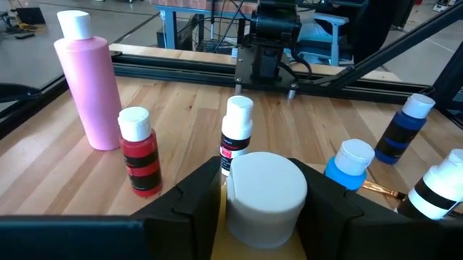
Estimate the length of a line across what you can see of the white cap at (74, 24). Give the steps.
True size ≈ 2.6 cm
Opposite edges: (61, 26), (89, 23)
Apparent size = sqrt((89 - 61)^2 + (26 - 23)^2) = 28 px
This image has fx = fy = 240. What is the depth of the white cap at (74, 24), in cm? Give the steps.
Depth = focal length * true size / apparent size = 240 * 2.6 / 28 = 22.3 cm
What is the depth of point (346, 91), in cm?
48.0
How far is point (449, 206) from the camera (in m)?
0.214
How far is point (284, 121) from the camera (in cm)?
40.2
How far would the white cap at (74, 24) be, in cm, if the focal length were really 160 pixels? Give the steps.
Depth = focal length * true size / apparent size = 160 * 2.6 / 28 = 14.9 cm
